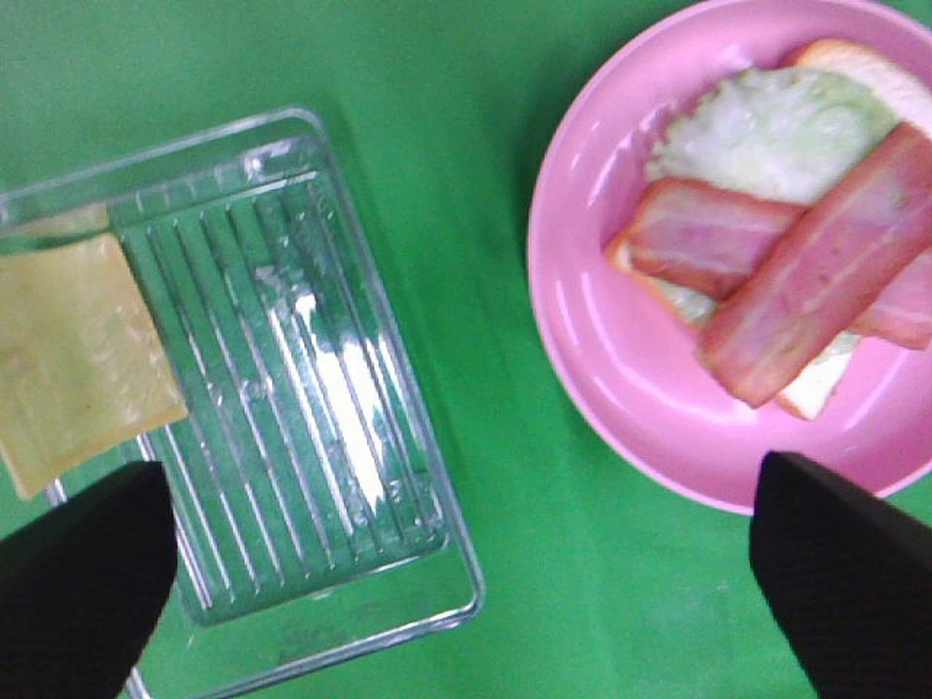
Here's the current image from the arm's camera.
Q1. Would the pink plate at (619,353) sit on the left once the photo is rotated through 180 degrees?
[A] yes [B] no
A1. [A] yes

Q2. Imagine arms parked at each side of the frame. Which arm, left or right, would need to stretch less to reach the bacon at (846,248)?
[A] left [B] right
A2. [B] right

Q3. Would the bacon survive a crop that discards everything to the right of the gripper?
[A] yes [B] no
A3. [B] no

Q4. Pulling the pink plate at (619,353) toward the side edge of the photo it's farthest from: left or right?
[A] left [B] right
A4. [A] left

